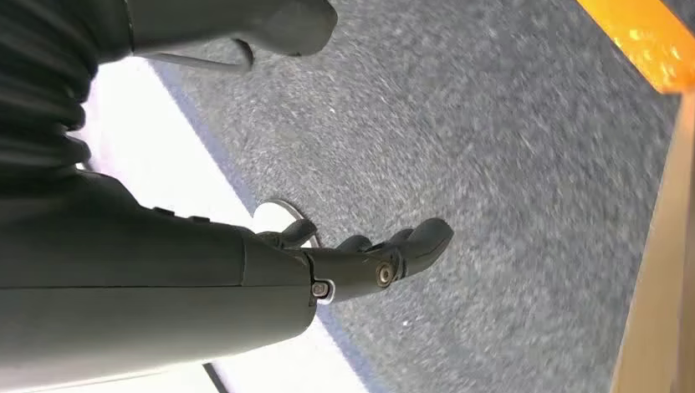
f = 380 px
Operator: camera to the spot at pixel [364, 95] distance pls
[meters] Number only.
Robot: 0.840
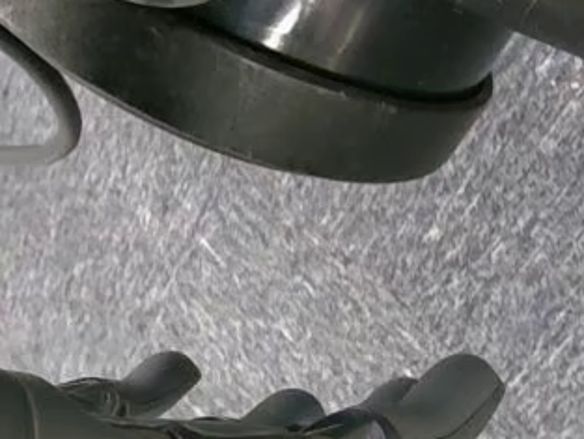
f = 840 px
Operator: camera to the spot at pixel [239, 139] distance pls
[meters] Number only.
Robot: 0.170
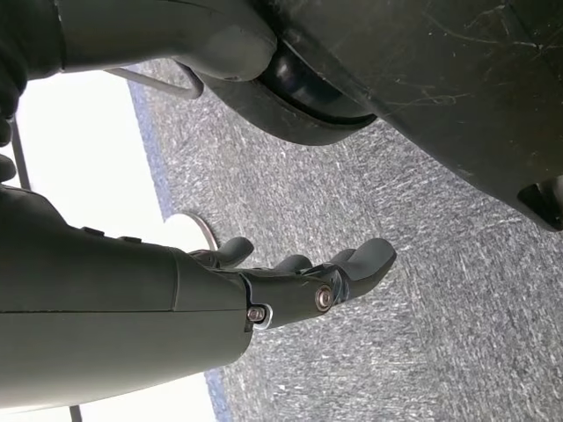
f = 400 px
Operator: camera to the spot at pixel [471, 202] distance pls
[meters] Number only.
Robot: 0.635
